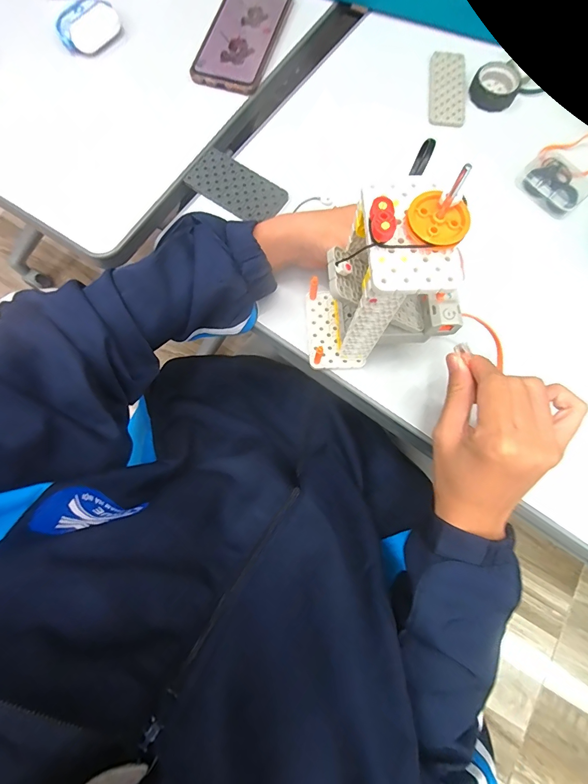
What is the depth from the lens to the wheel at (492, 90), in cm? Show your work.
Opposite edges: (469, 87), (520, 86)
Physical size across the view ≈ 5.6 cm
Apparent size = sqrt((520 - 469)^2 + (87 - 86)^2) = 51 px
Focal length ≈ 380 px
Depth = focal length * physical size / apparent size = 380 * 5.6 / 51 = 41.7 cm
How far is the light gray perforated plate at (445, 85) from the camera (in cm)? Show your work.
Opposite edges: (448, 52), (446, 126)
Physical size across the view ≈ 8.2 cm
Apparent size = sqrt((448 - 446)^2 + (126 - 52)^2) = 74 px
Depth = focal length * physical size / apparent size = 380 * 8.2 / 74 = 42.1 cm
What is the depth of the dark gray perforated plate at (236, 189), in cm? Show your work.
Opposite edges: (195, 162), (277, 214)
Physical size across the view ≈ 9.8 cm
Apparent size = sqrt((277 - 195)^2 + (214 - 162)^2) = 97 px
Depth = focal length * physical size / apparent size = 380 * 9.8 / 97 = 38.4 cm
